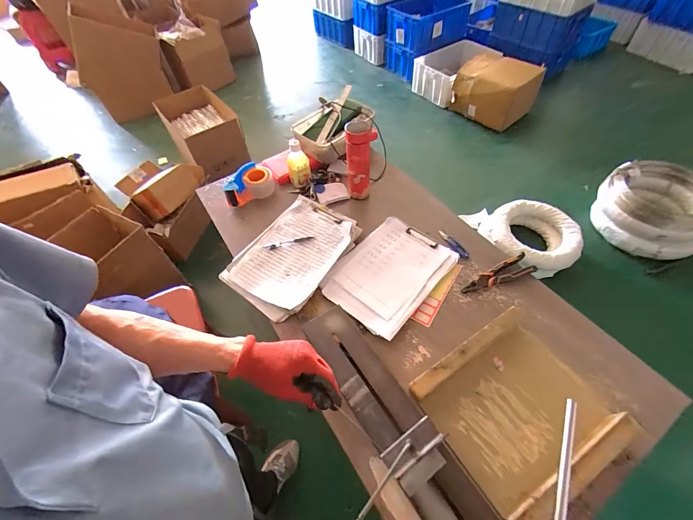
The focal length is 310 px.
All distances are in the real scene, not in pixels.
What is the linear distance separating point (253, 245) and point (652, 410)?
904mm

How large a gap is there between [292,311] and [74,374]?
49.7 centimetres

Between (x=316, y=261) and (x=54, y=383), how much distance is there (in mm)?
607

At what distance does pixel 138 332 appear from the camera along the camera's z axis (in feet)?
1.297

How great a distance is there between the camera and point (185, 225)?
1599mm

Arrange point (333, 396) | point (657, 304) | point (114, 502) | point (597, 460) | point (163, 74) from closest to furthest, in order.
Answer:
point (114, 502)
point (333, 396)
point (597, 460)
point (657, 304)
point (163, 74)

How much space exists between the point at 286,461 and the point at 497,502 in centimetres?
77.9

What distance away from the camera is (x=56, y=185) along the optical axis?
1418mm

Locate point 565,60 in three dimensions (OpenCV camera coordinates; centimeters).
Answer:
(140.6, -128.3, 202.1)

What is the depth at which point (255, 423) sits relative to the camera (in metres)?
1.105

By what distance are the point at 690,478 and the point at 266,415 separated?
150.9cm

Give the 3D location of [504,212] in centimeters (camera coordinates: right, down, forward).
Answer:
(74.6, -22.5, 148.7)

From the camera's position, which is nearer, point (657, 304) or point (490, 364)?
point (490, 364)

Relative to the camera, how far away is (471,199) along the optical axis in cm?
185.3

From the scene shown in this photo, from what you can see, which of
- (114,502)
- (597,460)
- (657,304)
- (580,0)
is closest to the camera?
(114,502)

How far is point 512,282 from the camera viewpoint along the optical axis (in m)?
0.742

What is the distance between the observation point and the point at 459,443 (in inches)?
22.45

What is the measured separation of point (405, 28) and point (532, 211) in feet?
4.309

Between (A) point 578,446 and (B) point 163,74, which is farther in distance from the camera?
(B) point 163,74

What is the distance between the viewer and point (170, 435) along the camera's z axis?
11.10 inches

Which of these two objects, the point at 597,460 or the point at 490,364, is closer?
the point at 597,460

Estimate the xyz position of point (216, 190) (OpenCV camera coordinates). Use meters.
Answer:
(-0.417, -0.224, 1.014)

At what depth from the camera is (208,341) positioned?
41.9 centimetres
